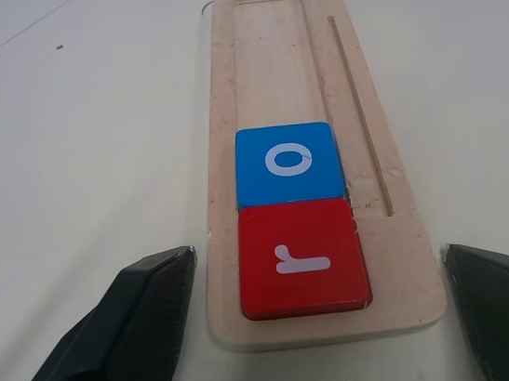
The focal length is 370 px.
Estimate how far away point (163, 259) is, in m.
0.087
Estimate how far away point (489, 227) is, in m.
0.104
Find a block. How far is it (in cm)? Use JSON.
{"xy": [302, 269], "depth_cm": 8.9}
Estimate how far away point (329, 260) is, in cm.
9.0
